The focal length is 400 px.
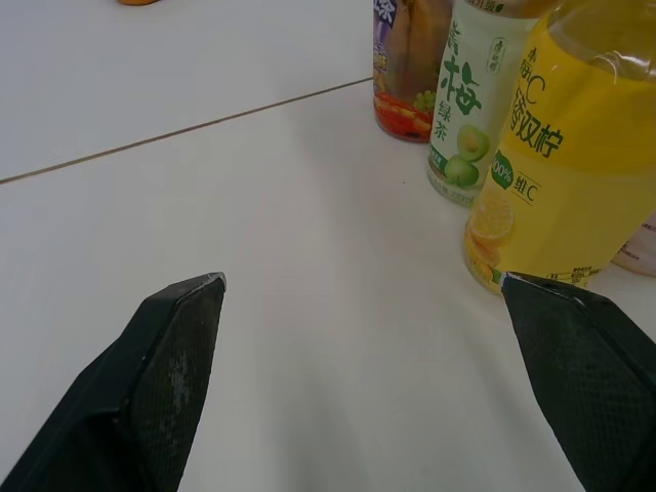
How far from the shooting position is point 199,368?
0.269ft

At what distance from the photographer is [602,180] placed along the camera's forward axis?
5.03 inches

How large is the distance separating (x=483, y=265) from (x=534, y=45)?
0.100 m

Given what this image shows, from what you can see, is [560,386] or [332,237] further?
[332,237]

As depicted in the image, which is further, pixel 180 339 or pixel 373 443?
pixel 373 443

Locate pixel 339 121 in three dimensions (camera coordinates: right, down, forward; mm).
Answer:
(6, -89, 285)

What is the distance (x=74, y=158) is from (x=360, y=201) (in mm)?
202

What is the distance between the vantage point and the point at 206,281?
0.092 m

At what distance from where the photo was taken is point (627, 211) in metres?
0.136

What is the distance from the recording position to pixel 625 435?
0.201ft

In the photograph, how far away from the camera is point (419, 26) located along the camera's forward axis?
20.6cm

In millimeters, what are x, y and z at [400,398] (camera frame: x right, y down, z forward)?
(30, 65, 174)

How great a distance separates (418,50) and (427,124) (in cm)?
4.7

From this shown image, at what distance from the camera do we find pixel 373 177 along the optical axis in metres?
0.253

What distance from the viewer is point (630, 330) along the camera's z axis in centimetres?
6.7

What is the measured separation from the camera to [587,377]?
0.070 metres

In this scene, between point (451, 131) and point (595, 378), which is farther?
point (451, 131)

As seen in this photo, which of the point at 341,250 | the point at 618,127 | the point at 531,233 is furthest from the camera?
the point at 341,250

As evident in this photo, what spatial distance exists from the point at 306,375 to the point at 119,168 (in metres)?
0.192

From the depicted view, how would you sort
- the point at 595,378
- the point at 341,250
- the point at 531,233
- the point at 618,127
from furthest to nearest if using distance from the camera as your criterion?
the point at 341,250, the point at 531,233, the point at 618,127, the point at 595,378

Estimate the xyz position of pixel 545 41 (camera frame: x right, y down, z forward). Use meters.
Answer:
(0.065, -0.062, 0.122)

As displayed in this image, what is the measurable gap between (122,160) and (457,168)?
218 millimetres

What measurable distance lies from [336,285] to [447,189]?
8.6 centimetres
